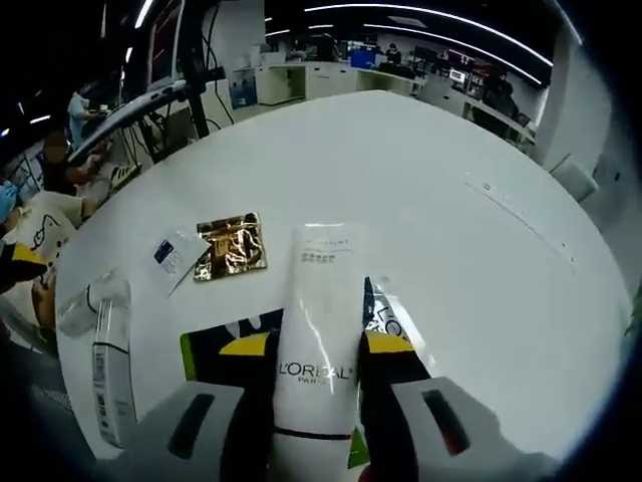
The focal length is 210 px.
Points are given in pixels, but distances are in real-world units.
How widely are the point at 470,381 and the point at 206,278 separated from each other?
8.64 inches

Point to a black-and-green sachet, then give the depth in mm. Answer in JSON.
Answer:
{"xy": [217, 342], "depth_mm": 120}

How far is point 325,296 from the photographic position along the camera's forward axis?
0.429 feet

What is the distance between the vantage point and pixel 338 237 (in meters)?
0.18

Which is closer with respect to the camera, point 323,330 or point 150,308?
point 323,330

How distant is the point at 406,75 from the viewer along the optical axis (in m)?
1.58

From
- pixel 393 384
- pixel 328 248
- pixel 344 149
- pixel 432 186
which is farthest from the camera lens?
pixel 344 149

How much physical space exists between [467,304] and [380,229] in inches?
4.13

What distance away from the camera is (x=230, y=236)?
18.0 centimetres

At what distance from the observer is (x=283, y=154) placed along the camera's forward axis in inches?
11.21

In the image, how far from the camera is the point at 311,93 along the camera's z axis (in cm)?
231.8

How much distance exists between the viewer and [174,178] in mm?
261

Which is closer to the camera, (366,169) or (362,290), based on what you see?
(362,290)

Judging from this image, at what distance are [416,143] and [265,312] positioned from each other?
0.37 metres

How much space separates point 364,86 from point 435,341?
2.73 metres

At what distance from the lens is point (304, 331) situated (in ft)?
0.36

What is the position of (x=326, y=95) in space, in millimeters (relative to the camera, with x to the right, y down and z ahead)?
(106, -1839, 2217)

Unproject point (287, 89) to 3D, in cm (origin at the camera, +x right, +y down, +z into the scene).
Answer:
(-51.8, -256.5, 288.9)
